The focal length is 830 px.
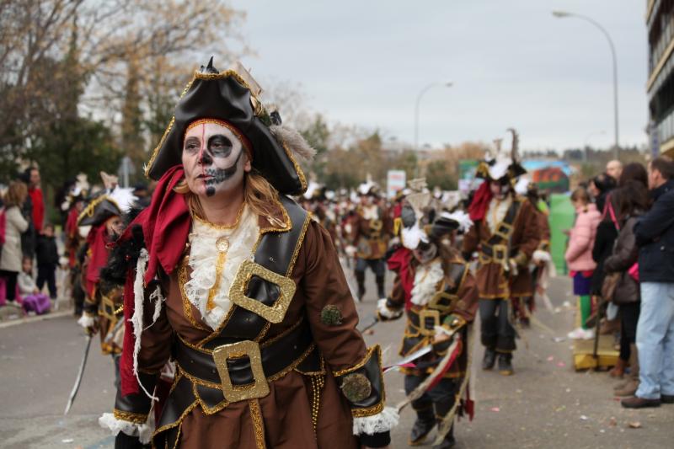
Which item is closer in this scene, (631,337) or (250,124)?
(250,124)

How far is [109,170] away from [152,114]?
7051 millimetres

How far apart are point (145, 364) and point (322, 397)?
719 mm

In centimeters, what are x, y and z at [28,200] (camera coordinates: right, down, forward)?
(-469, -36, 1256)

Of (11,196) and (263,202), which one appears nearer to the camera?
(263,202)

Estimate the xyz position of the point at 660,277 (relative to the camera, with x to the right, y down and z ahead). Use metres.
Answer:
(2.58, 0.42, 6.61)

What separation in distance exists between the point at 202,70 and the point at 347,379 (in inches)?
51.8

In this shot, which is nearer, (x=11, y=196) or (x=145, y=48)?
(x=11, y=196)

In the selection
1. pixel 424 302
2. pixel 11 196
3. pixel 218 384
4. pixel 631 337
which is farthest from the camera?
pixel 11 196

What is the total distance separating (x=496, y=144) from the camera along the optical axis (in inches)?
379

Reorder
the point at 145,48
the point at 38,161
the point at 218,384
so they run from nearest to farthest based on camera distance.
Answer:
the point at 218,384
the point at 145,48
the point at 38,161

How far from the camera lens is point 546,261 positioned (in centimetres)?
1041

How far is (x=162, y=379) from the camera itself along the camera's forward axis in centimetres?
353

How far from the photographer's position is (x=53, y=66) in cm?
1642

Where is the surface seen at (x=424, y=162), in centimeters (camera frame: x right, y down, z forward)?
(794, -568, 7525)

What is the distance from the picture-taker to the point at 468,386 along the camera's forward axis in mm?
6301

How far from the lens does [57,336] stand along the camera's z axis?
10.6 metres

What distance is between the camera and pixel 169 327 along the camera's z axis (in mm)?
3295

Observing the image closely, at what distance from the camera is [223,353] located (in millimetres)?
3098

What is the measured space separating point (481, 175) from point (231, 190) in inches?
260

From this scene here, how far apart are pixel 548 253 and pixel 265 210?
716cm

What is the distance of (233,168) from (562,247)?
1814 centimetres

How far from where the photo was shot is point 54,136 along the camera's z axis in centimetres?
2745
